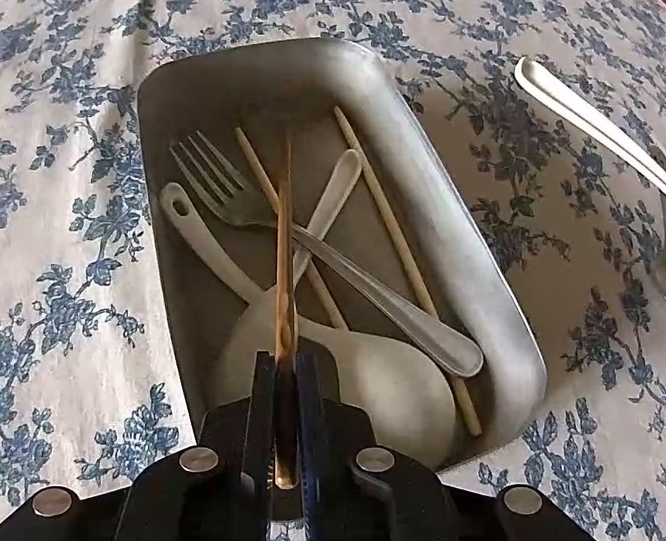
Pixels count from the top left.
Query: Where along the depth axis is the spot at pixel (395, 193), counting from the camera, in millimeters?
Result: Roughly 243 millimeters from the viewpoint.
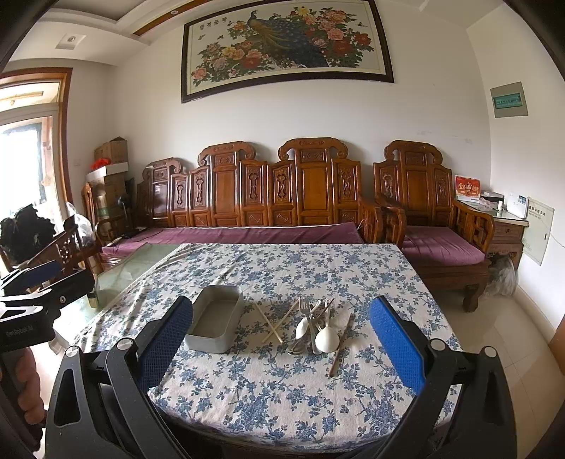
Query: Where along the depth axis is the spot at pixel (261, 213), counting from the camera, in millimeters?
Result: Roughly 1658 millimeters from the viewpoint.
